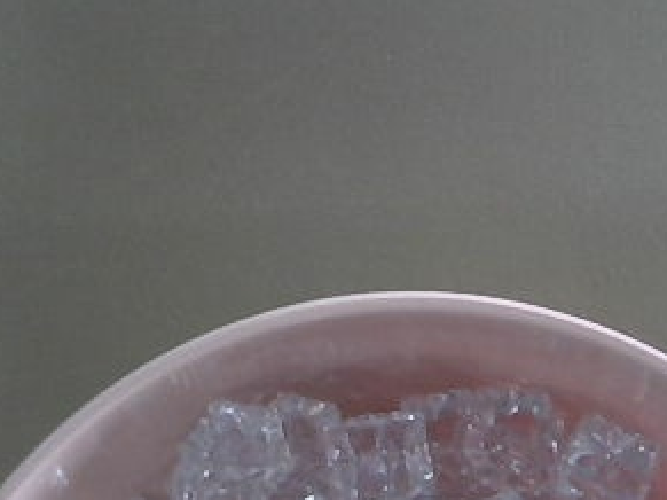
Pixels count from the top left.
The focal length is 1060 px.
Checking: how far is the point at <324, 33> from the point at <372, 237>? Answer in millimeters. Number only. 62
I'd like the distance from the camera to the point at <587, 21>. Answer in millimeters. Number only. 307
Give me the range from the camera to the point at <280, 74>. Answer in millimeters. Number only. 309
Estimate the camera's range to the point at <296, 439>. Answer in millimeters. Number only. 253
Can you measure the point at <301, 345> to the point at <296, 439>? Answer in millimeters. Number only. 43
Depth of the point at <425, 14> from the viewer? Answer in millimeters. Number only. 309
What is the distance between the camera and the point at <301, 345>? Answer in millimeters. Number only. 218
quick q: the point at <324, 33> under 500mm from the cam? yes
